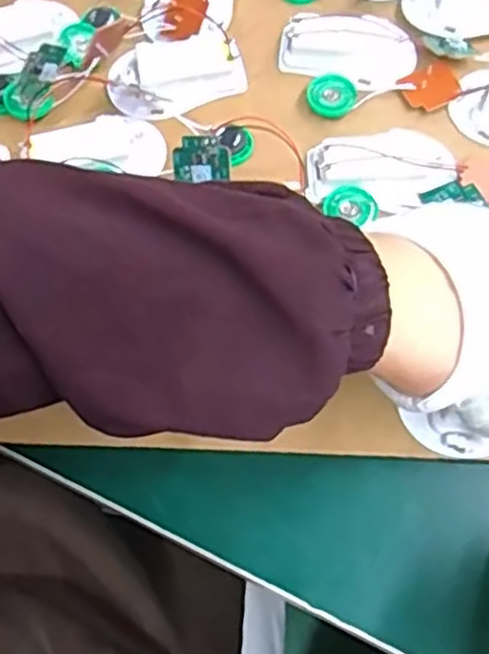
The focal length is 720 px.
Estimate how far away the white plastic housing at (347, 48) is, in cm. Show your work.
Opposite edges: (281, 34), (416, 66)
Actual size ≈ 8.3 cm
Apparent size = √((416 - 281)² + (66 - 34)²) = 139 px
Depth = focal length · actual size / apparent size = 720 · 8.3 / 139 = 43.0 cm
